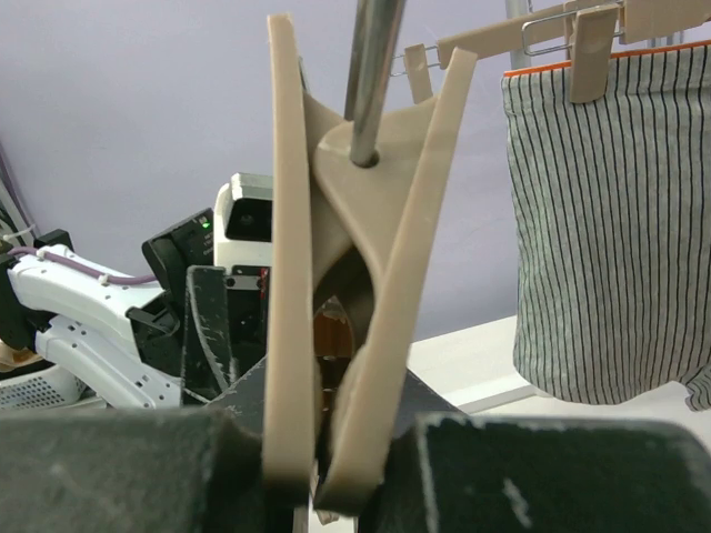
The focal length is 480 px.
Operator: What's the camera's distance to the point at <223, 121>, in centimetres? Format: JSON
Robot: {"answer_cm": 72.0}
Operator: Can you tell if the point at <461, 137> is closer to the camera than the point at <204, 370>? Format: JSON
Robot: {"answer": false}
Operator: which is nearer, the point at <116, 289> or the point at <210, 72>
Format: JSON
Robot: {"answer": "point at <116, 289>"}
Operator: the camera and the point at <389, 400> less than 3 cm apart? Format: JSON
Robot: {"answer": false}
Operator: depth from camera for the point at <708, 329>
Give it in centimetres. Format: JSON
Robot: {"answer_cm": 34.0}
